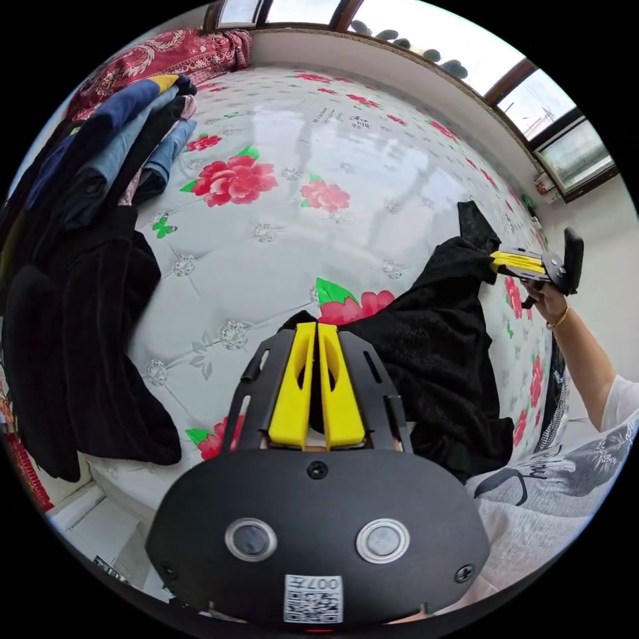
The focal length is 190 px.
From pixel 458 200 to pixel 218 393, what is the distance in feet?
2.165

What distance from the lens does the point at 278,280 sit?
0.216 metres

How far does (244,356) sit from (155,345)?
119 millimetres

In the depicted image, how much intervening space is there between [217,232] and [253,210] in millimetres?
58

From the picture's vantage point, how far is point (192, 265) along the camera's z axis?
0.641 feet

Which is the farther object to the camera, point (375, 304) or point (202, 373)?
point (375, 304)

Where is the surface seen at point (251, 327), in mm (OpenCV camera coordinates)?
(-80, 5, 201)

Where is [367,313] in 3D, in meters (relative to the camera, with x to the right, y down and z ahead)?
(0.056, -0.012, 0.234)

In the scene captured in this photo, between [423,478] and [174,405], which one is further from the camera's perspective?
[174,405]

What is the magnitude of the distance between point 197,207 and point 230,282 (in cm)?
14.4

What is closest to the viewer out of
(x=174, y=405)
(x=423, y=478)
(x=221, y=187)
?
(x=423, y=478)

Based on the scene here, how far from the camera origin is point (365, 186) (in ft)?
0.910

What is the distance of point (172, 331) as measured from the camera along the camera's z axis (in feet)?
0.588

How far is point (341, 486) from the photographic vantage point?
4.1cm

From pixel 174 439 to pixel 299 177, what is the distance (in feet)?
1.339

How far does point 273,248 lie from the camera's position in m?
0.222

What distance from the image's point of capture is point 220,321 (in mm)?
194

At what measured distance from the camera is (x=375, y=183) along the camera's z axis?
28.5cm

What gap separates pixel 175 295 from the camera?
0.608ft

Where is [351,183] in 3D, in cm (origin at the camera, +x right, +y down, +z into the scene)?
(4.9, -24.4, 27.1)

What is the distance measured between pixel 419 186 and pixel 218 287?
0.448 metres

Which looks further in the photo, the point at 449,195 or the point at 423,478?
the point at 449,195

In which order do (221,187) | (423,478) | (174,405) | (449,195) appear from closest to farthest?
(423,478)
(174,405)
(221,187)
(449,195)
